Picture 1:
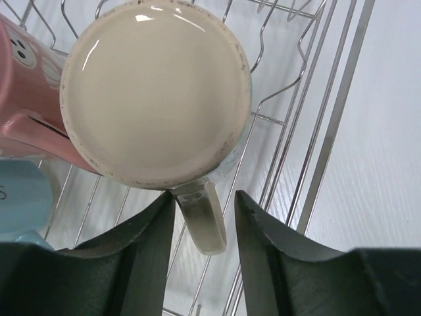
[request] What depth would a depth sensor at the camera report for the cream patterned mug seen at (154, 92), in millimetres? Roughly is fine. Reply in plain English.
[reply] From the viewpoint of this photo, the cream patterned mug seen at (154, 92) is 100 mm away.
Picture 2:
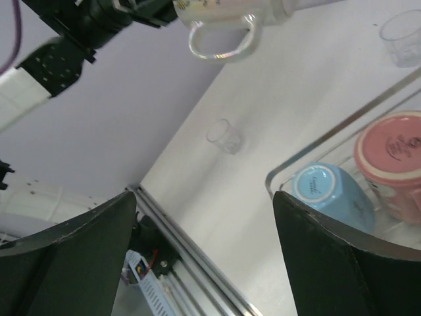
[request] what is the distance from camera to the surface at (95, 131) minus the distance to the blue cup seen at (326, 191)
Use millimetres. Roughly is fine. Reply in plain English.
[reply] Relative to the blue cup seen at (326, 191), the surface at (95, 131) is further back by 502 mm.
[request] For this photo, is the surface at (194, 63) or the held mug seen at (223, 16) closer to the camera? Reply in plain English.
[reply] Looking at the surface at (194, 63) and the held mug seen at (223, 16), what sits nearer the lens is the held mug seen at (223, 16).
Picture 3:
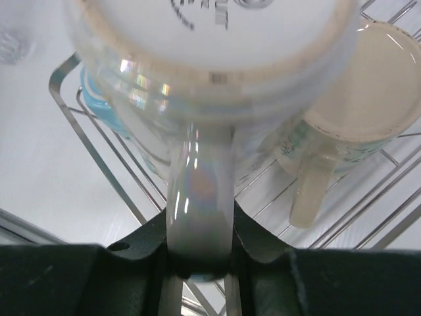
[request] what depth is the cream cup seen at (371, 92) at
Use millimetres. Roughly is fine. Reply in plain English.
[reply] The distance between the lens and the cream cup seen at (371, 92) is 138 mm.
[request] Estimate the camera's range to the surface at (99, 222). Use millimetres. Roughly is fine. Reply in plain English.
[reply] Relative to the camera, the surface at (99, 222) sits at a depth of 332 mm.
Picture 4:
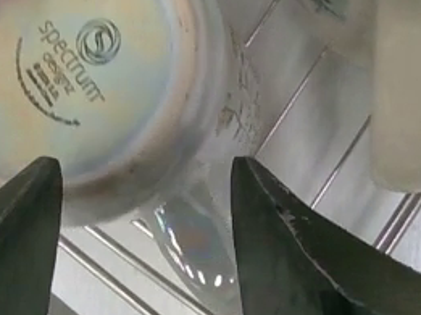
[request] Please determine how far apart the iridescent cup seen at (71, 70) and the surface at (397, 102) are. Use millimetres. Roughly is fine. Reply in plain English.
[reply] In the real scene, the iridescent cup seen at (71, 70) and the surface at (397, 102) are separated by 90 mm, point to point.
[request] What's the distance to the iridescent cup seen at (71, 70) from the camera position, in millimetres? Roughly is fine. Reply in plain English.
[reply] Measured from the camera, the iridescent cup seen at (71, 70) is 158 mm away.
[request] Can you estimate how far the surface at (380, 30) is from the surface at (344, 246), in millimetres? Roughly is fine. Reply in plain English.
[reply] Between the surface at (344, 246) and the surface at (380, 30), the distance is 91 mm.
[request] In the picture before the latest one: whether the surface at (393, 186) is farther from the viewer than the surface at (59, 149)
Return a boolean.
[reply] False
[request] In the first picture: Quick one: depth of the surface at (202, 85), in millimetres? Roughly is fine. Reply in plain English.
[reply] The surface at (202, 85) sits 97 mm from the camera.
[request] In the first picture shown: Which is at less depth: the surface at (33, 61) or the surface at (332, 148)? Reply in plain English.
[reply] From the camera's viewpoint, the closer of the surface at (33, 61) and the surface at (332, 148) is the surface at (33, 61).
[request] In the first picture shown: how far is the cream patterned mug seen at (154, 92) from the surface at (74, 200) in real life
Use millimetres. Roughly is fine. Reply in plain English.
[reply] The direct distance between the surface at (74, 200) and the cream patterned mug seen at (154, 92) works out to 208 mm.
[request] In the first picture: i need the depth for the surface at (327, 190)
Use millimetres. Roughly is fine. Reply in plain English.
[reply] From the lens, the surface at (327, 190) is about 251 mm away.
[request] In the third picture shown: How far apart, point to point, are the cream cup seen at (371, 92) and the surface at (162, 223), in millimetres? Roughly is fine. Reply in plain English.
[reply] Straight-line distance, the cream cup seen at (371, 92) to the surface at (162, 223): 129 mm.
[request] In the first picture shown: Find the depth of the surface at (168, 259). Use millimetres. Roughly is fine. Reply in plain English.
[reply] The surface at (168, 259) appears at a camera distance of 130 mm.
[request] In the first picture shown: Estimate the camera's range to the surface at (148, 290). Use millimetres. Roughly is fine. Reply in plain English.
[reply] The surface at (148, 290) is at a depth of 84 mm.
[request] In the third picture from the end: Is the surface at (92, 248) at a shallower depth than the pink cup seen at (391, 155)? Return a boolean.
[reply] True
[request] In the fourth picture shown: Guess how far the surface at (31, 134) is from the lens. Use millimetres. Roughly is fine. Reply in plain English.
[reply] Along the camera's viewing axis, the surface at (31, 134) is 159 mm out.
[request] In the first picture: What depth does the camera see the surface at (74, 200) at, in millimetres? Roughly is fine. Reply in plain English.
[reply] The depth at the surface at (74, 200) is 258 mm.
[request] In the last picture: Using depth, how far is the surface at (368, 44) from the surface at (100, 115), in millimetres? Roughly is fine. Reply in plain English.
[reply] The segment joining the surface at (368, 44) and the surface at (100, 115) has a length of 108 mm.
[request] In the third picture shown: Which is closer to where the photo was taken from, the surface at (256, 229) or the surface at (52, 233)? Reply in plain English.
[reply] Between the surface at (52, 233) and the surface at (256, 229), the nearer to the camera turns out to be the surface at (256, 229).
